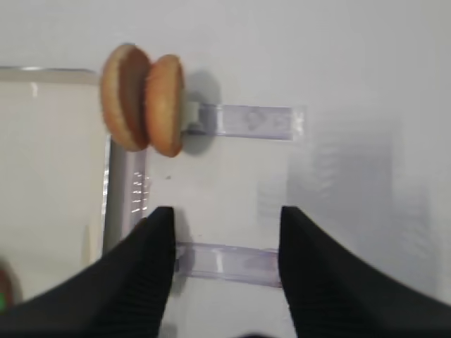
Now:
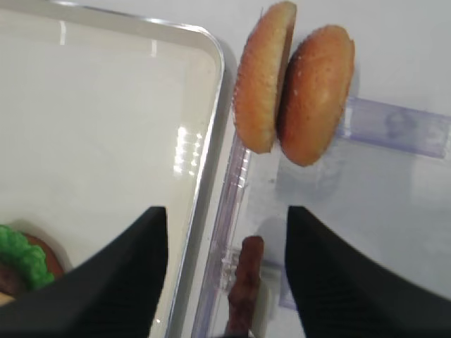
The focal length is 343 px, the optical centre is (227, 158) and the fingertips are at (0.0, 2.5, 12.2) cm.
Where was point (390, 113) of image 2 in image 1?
[247, 112]
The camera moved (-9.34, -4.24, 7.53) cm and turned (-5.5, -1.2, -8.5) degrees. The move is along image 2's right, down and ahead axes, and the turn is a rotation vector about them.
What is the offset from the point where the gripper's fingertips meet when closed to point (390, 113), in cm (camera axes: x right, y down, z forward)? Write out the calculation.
Match in image 1: (247, 112)
Lens distortion: small
Corrected for the turn = (247, 112) rotated by (5.5, 1.2, 8.5) degrees = (264, 82)
Shift in x = 264 - 390 = -126 px
Pixels from centre = 264 - 227 = 37 px
Depth = (focal length · move right - pixels from centre · move ahead) / shift = (343 · (-9.34) - 37 · 7.53) / (-126) = (-3203.62 - 278.61) / (-126) = -3482.23 / (-126) = 27.6 cm
Right of the camera ≈ 13.0 cm
Down from the camera ≈ -3.5 cm
Offset = (right, down, depth) - fingertips = (13.0, -3.5, 27.6) - (0.0, 2.5, 12.2) = (13.0, -6.0, 15.4) cm
Between the fingers? no
